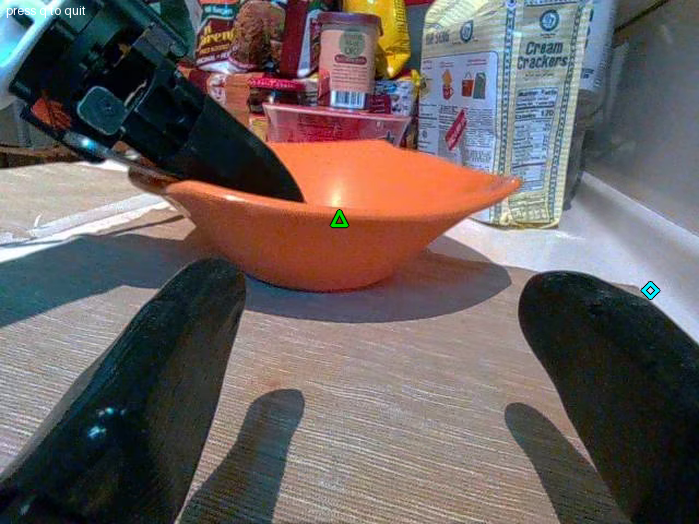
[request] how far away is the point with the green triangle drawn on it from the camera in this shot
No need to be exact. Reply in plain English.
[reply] The point with the green triangle drawn on it is at a depth of 15cm.
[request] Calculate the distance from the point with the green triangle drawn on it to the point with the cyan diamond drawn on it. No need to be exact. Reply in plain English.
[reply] Taking depth into account, the point with the green triangle drawn on it and the point with the cyan diamond drawn on it are 20cm apart.
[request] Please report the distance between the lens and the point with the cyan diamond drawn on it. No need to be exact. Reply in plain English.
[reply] The distance between the camera and the point with the cyan diamond drawn on it comes out to 25cm.
